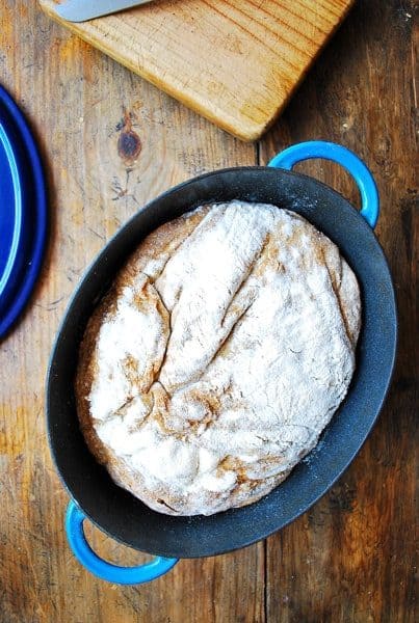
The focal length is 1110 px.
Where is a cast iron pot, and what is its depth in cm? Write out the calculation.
Location: (334, 437)
Opposite edges: (103, 577), (356, 157)
Size in pixels = √((356 - 103)² + (577 - 157)²) = 490 px
Real size ≈ 36.2 cm
Distance = focal length · real size / size in pixels = 1110 · 36.2 / 490 = 82.0 cm
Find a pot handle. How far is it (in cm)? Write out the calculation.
Location: (102, 564)
Opposite edges: (66, 531), (155, 578)
Size in pixels = √((155 - 66)² + (578 - 531)²) = 101 px
Real size ≈ 7.6 cm
Distance = focal length · real size / size in pixels = 1110 · 7.6 / 101 = 83.5 cm
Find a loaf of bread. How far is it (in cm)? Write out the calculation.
Location: (216, 356)
Opposite edges: (135, 493), (300, 219)
Size in pixels = √((300 - 135)² + (493 - 219)²) = 320 px
Real size ≈ 22.9 cm
Distance = focal length · real size / size in pixels = 1110 · 22.9 / 320 = 79.4 cm
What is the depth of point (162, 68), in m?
0.862
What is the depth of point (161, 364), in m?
0.786
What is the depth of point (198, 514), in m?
0.837
